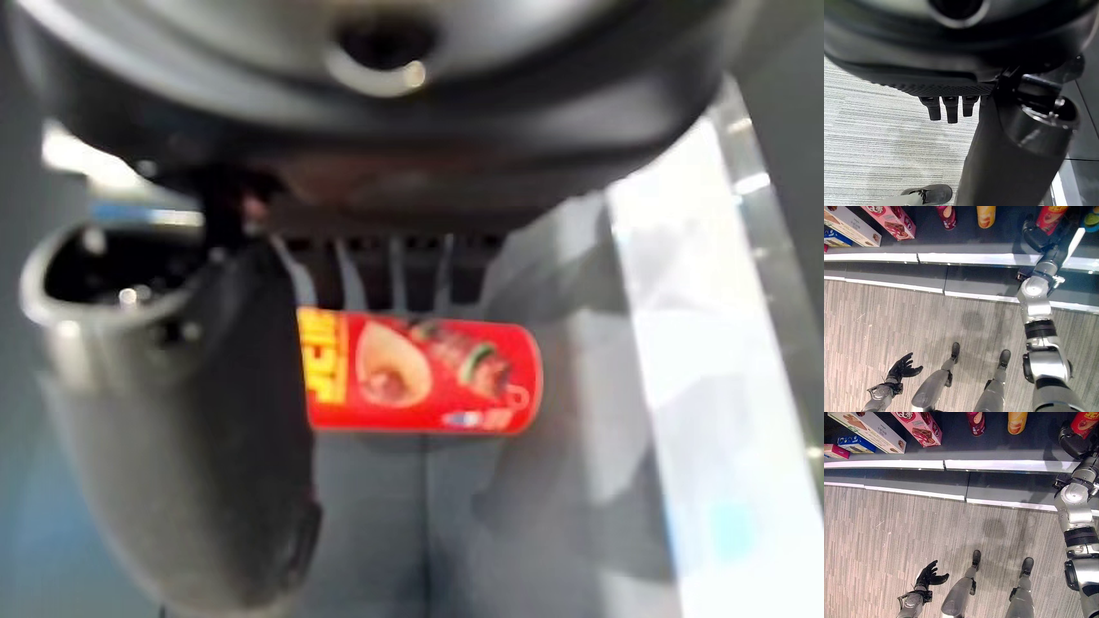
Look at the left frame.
The distance from the camera to the surface at <278, 95> is 4.5 cm.
Comparing the surface at <783, 507> and the surface at <146, 475>, the more distant object is the surface at <783, 507>.
The distance from the surface at <146, 475> to the surface at <783, 507> is 15.9 cm.
The distance from the camera to the surface at <807, 500> is 10.6 cm.
The real-world distance between the surface at <332, 236> and the surface at <278, 95> is approximately 3.5 cm.
From where the picture was taken, the surface at <196, 283> is about 5.5 cm away.
The estimated distance from the surface at <807, 500> to the surface at <196, 283> is 15.9 cm.
The scene depth at the surface at <228, 348> is 6.1 cm.
